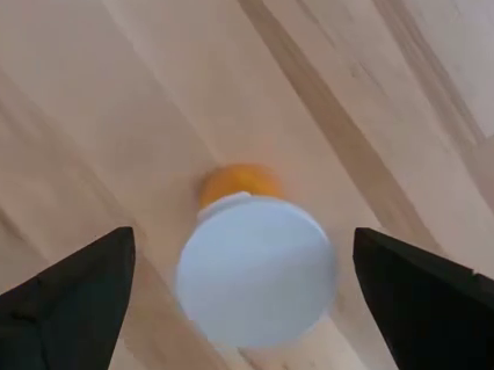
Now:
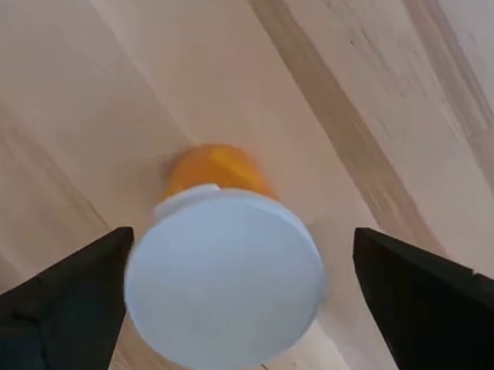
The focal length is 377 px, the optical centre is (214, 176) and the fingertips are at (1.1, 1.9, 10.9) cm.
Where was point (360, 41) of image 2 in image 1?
[361, 74]
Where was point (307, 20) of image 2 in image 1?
[314, 56]
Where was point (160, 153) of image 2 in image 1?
[192, 173]
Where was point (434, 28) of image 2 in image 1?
[424, 62]
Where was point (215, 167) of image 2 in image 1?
[239, 183]
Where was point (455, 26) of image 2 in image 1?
[442, 59]
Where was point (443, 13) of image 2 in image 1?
[431, 49]
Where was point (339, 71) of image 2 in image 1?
[343, 98]
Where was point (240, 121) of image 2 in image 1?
[260, 141]
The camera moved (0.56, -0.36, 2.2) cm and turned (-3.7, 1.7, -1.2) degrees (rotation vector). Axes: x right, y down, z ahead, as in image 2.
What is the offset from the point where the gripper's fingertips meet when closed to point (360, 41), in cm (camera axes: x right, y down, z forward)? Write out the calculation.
Same point in image 1: (361, 74)
Lens distortion: small
Corrected for the turn = (361, 74) rotated by (3.7, -1.7, 1.2) degrees = (353, 52)
Parallax in y = 52 - 41 = 11 px
Pixels from centre = 52 - 176 = -124 px
Depth = (focal length × move down - pixels from centre × move ahead) / parallax = (377 × (-0.36) - (-124) × 2.2) / 11 = (-135.72 - (-272.8)) / 11 = 137.08 / 11 = 12.5 cm
Right of the camera = (x - centre x) × depth / focal length = (360 - 214) × 12.5 / 377 = 4.8 cm
Down from the camera = (y - centre y) × depth / focal length = (41 - 176) × 12.5 / 377 = -4.5 cm
From the fingertips = (right, down, depth) - fingertips = (4.8, -4.5, 12.5) - (1.1, 1.9, 10.9) = (3.7, -6.4, 1.6) cm
Would closing now pinch that exact spot? no
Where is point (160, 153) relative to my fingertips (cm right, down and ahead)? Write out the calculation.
Same point in image 1: (192, 173)
Lens distortion: small
Corrected for the turn = (192, 173) rotated by (3.7, -1.7, 1.2) degrees = (181, 148)
Parallax in x = 181 - 160 = 21 px
Pixels from centre = 181 - 214 = -33 px
Depth = (focal length × move right - pixels from centre × move ahead) / parallax = (377 × 0.56 - (-33) × 2.2) / 21 = (211.12 - (-72.6)) / 21 = 283.72 / 21 = 13.5 cm
Right of the camera = (x - centre x) × depth / focal length = (160 - 214) × 13.5 / 377 = -1.9 cm
Down from the camera = (y - centre y) × depth / focal length = (153 - 176) × 13.5 / 377 = -0.8 cm
From the fingertips = (right, down, depth) - fingertips = (-1.9, -0.8, 13.5) - (1.1, 1.9, 10.9) = (-3.0, -2.7, 2.6) cm
Would closing now pinch that exact spot? no
